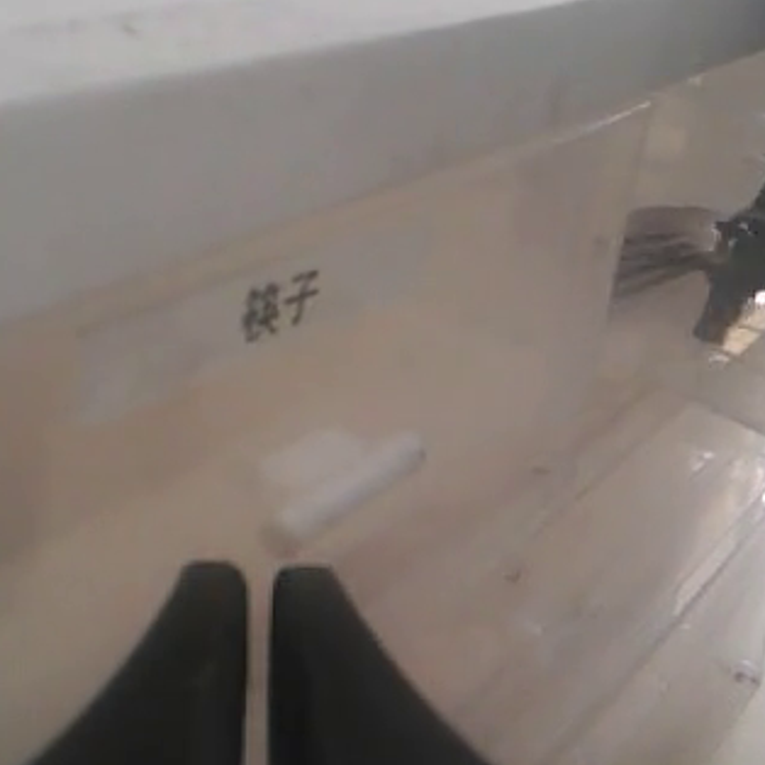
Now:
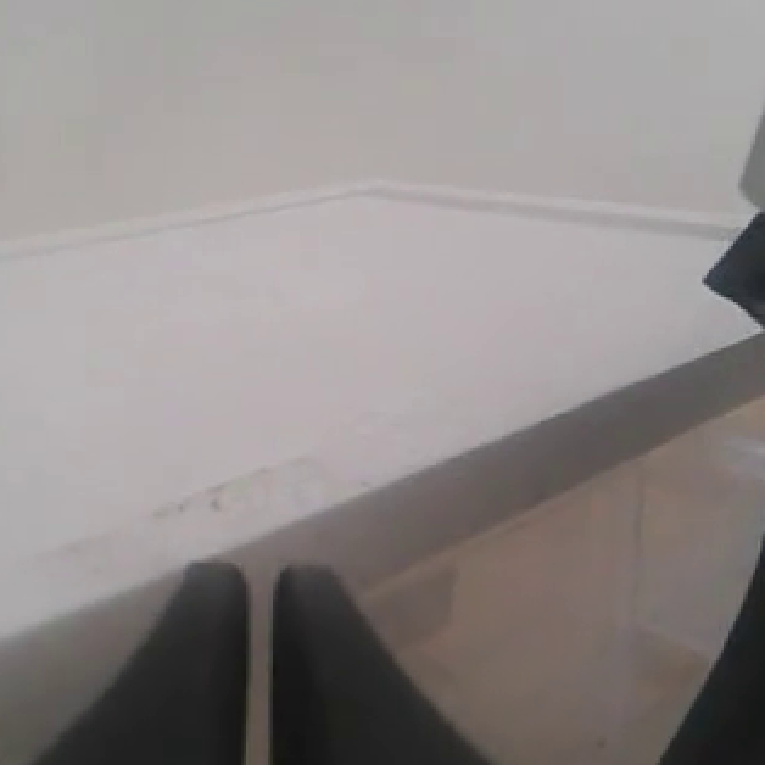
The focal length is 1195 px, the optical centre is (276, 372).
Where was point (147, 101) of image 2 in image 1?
out of view
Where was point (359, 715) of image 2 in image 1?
on the gripper
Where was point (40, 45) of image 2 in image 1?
out of view
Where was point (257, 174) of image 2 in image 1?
out of view
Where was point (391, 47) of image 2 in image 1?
out of view
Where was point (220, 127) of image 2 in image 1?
out of view
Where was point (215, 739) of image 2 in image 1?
on the gripper
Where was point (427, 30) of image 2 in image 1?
out of view
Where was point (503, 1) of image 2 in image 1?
out of view
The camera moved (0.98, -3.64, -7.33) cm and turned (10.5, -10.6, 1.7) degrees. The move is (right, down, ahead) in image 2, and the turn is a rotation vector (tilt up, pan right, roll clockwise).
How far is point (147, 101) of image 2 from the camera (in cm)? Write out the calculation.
In image 1: out of view, so can't triangulate
Depth ≈ 56.5 cm
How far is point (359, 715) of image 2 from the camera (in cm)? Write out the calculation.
In image 1: it moves with the camera, so can't triangulate
Depth ≈ 8.3 cm
